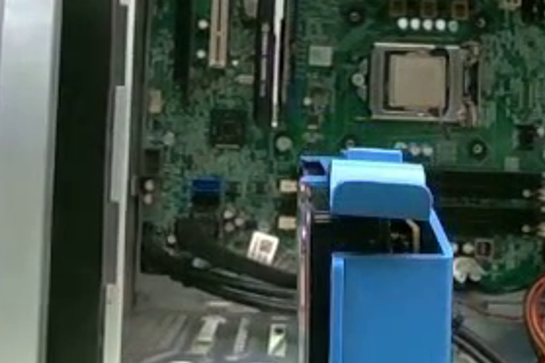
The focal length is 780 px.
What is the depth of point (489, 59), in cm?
45.6
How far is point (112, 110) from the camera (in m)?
0.297
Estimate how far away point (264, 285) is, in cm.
37.9
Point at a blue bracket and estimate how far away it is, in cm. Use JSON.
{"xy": [387, 297], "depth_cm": 12.5}
